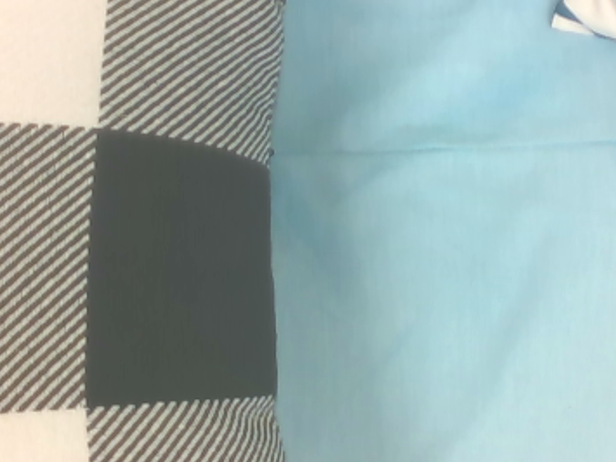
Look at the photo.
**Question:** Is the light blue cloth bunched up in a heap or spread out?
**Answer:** The light blue cloth is spread out mostly flat.

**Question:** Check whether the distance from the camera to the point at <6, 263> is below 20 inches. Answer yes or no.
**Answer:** Yes.

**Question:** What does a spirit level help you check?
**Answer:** It helps you check whether a surface is perfectly horizontal or vertical.

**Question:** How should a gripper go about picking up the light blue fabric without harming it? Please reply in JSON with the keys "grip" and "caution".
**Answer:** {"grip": "pinch a loose fold or edge gently", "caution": "lift slowly so the fabric doesn't snag or tear"}

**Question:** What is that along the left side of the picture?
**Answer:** It is a piece of fabric with a large check pattern in black, white and diagonal stripes.

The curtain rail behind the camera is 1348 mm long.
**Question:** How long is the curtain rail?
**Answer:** 1348 mm

